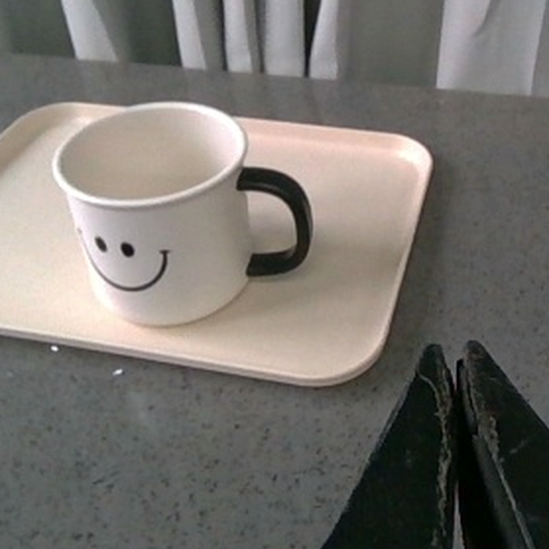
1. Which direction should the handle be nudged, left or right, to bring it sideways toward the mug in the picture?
left
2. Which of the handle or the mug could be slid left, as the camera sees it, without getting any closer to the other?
the mug
